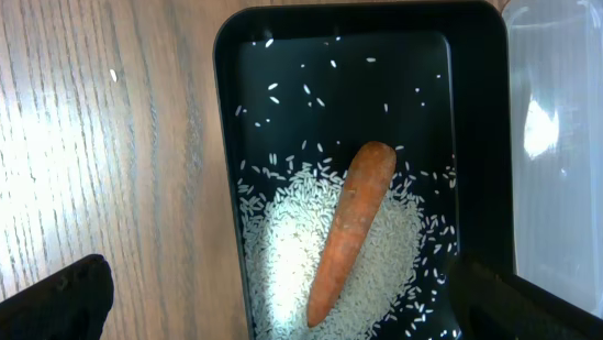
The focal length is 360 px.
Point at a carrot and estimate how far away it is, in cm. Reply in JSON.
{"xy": [372, 167], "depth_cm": 22.3}
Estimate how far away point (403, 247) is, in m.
0.27
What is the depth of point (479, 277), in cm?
7.8
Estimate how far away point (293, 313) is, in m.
0.25
